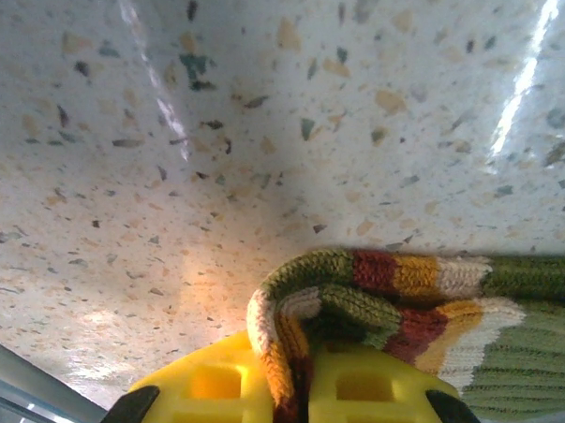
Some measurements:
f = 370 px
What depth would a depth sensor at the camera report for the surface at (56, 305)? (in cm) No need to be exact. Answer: 9
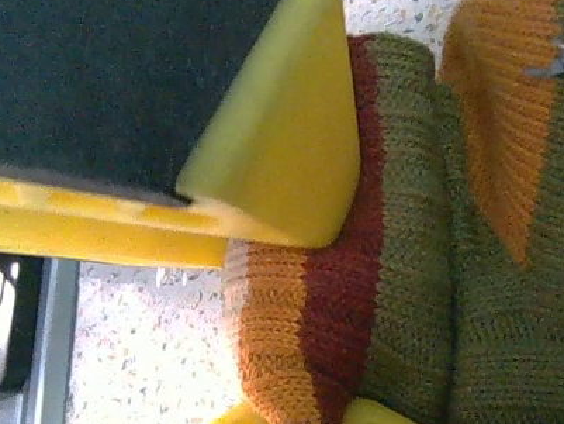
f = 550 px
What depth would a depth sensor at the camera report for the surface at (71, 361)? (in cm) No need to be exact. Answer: 21
